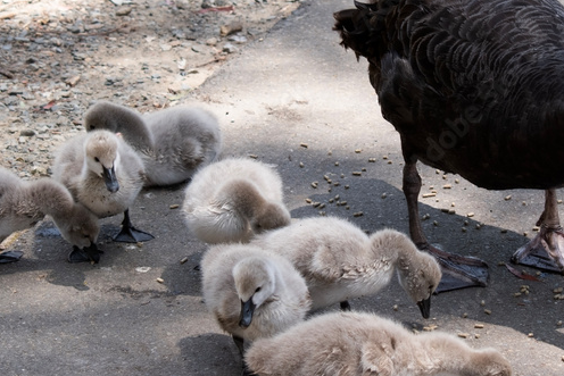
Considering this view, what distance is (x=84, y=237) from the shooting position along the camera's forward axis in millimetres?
4492

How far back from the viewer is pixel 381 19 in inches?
182

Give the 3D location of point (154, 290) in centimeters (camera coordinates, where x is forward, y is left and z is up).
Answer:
(436, 51, -41)

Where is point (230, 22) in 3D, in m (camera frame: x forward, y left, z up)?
(6.43, 0.31, 1.00)

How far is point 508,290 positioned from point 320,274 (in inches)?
36.8

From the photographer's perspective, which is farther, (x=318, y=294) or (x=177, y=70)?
(x=177, y=70)

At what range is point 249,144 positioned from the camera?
5.31 meters

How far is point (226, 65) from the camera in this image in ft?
19.5

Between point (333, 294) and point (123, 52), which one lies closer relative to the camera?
point (333, 294)

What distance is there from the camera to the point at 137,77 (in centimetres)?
592

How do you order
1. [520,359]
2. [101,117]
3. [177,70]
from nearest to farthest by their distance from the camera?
1. [520,359]
2. [101,117]
3. [177,70]

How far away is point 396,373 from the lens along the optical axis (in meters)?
3.40

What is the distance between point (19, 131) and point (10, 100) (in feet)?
1.04

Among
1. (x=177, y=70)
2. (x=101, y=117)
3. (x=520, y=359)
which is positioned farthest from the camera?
(x=177, y=70)

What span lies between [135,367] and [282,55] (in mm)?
2579

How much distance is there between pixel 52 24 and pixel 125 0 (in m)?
0.50

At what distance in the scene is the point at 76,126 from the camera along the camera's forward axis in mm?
5524

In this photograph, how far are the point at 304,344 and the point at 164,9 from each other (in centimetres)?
361

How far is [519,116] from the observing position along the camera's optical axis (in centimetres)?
388

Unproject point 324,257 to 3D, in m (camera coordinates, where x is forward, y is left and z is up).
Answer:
(3.79, -0.15, -0.24)

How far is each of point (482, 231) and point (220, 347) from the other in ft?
4.48

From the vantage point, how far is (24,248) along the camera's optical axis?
4756 mm

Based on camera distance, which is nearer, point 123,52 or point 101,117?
point 101,117
